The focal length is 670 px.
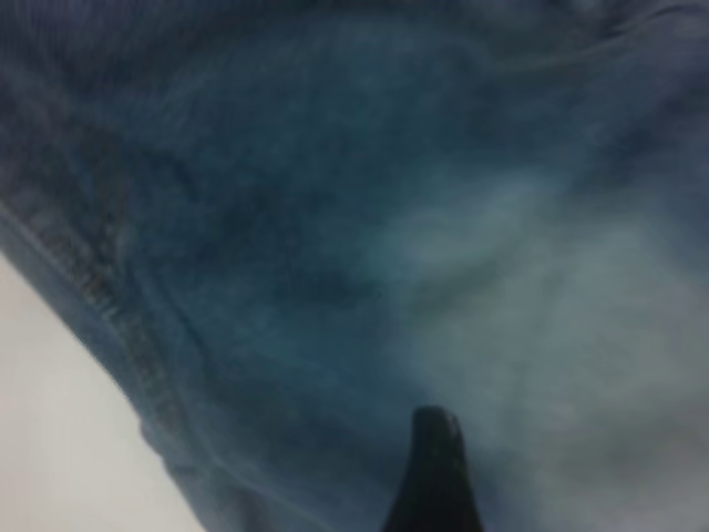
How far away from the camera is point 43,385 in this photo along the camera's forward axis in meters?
0.313

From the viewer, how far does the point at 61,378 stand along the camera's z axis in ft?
1.023

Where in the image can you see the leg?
(499, 243)

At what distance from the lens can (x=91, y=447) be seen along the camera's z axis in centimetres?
31.6

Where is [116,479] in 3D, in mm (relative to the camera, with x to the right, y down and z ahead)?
(-107, 97, 317)

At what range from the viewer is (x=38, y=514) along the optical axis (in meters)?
0.324

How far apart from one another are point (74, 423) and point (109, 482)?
32 millimetres

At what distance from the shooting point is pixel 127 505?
0.319 metres

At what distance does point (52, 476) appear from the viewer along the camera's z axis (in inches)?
12.61

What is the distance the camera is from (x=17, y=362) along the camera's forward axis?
312 mm

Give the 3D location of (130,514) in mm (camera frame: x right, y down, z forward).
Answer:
(-102, 114, 319)

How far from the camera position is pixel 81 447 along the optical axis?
31.6 cm
